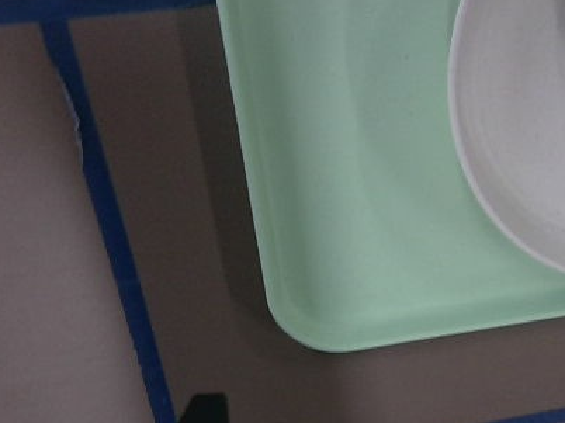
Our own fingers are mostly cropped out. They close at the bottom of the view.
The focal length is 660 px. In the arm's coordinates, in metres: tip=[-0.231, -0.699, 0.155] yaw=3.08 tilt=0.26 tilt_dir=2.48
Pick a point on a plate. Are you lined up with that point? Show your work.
Plate: at (536, 121)
Going straight down, the gripper lands at: (338, 225)
Gap right in the picture ≈ 0.094 m
Gap up in the picture ≈ 0.043 m
Picture right, in the arm's axes = (cos(yaw), sin(yaw)) = (cos(3.08), sin(3.08)) = (-0.998, 0.062)
Picture up, in the arm's axes = (-sin(yaw), cos(yaw)) = (-0.062, -0.998)
Move = gap right × picture right + gap up × picture up = 0.094 × (-0.998, 0.062) + 0.043 × (-0.062, -0.998) = (-0.096, -0.037) m
Target = tip + move = (-0.231, -0.699) + (-0.096, -0.037) = (-0.327, -0.736) m
Length of the move = √((-0.096)² + (-0.037)²) = 0.103 m
Lined up (within 0.02 m)? 0.103 ≥ 0.02, so no
